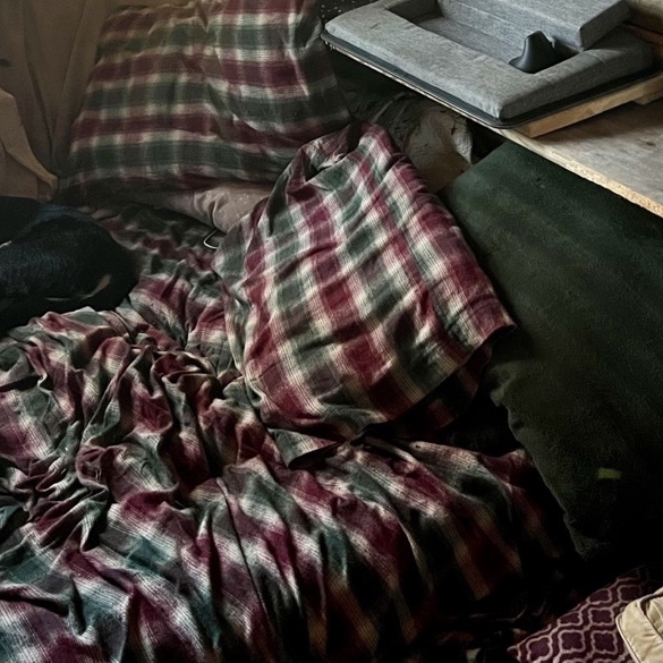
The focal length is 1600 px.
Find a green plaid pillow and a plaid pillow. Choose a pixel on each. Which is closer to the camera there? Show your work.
Green plaid pillow: pixel (205, 94), depth: about 294.3 cm
Plaid pillow: pixel (355, 299), depth: about 243.3 cm
Comparison: 243.3 < 294.3
Closer: plaid pillow
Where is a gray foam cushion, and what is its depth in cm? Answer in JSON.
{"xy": [477, 57], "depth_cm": 241.3}
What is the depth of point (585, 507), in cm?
217.5
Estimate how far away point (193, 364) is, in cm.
254.8
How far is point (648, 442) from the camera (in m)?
2.18
